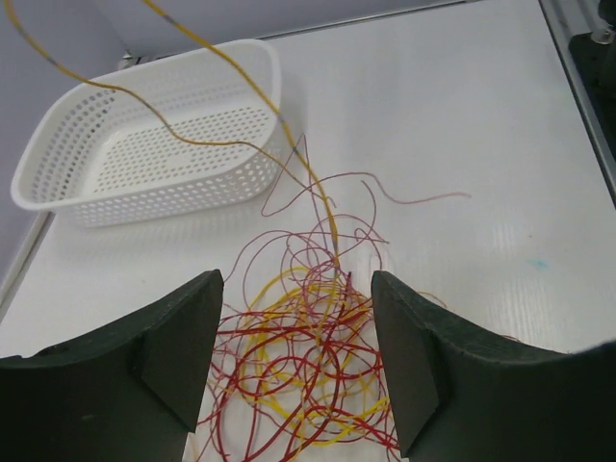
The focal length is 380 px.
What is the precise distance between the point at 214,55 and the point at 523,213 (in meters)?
0.440

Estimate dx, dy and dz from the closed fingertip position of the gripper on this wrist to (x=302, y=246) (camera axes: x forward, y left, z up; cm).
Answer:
(27.3, 0.3, 0.4)

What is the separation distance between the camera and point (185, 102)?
1.893ft

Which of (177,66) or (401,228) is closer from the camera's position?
(401,228)

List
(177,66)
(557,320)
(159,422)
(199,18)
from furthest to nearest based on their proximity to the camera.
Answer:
1. (199,18)
2. (177,66)
3. (557,320)
4. (159,422)

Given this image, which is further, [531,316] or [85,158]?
[85,158]

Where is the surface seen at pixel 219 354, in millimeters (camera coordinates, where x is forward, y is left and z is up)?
(379, 92, -119)

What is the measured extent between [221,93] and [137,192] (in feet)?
0.773

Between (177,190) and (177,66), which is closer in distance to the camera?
(177,190)

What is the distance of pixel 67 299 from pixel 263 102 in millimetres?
372

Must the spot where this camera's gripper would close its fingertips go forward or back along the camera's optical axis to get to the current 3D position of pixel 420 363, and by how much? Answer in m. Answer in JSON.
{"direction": "back", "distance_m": 0.063}

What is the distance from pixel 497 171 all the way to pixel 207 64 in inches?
16.10

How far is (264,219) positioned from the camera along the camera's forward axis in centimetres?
45.5

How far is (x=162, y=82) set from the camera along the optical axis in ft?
1.809

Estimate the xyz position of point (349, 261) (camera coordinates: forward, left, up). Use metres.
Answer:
(0.399, -0.041, -0.026)

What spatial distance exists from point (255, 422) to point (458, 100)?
0.437 meters

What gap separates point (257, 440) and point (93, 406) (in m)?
0.304

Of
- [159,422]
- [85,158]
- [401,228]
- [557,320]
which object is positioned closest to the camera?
[159,422]

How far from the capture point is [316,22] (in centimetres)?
68.1

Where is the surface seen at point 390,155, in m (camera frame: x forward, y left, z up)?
(0.459, -0.097, 0.099)

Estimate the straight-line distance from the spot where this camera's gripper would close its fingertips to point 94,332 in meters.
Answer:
0.077

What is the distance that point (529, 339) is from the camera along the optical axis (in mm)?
319

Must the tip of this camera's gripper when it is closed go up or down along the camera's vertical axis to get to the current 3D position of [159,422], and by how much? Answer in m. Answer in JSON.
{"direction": "down", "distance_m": 0.028}

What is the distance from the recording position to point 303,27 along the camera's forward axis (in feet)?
2.190

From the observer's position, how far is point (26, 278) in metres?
0.500

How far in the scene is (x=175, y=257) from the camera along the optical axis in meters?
0.458

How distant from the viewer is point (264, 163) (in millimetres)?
431
